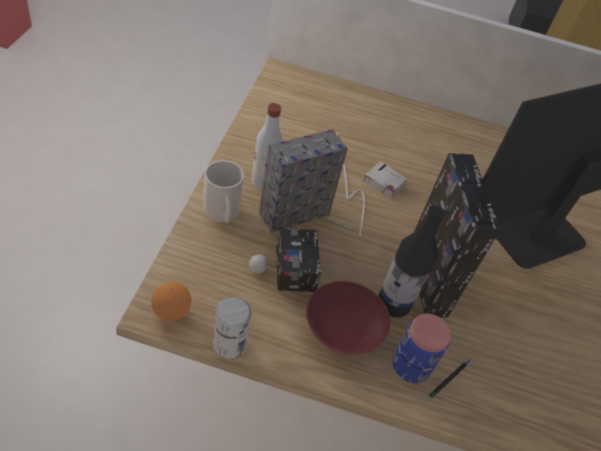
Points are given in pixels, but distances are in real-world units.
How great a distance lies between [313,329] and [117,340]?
92.7 centimetres

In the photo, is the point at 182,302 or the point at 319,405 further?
the point at 319,405

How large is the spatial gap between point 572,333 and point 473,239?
42.1 centimetres

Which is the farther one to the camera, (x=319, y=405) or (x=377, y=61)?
(x=319, y=405)

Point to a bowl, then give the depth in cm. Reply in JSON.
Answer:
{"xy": [347, 318], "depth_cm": 132.9}

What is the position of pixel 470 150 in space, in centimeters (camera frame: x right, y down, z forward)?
(46.8, -20.6, 175.0)

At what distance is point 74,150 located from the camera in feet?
8.077

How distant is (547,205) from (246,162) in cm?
73.0

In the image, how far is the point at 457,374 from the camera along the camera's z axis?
1.279 meters

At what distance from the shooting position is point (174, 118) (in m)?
2.665

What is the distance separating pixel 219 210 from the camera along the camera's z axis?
142.3cm

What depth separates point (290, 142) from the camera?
4.386 ft

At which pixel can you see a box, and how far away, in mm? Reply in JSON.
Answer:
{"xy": [385, 179], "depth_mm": 1587}

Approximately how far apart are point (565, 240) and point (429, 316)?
0.567 m

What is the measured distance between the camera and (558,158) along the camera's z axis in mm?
1317

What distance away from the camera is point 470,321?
1.374 m

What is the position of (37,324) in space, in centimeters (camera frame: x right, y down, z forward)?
(-81.6, 30.7, 196.2)

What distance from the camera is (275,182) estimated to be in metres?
1.346

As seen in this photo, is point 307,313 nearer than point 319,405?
Yes
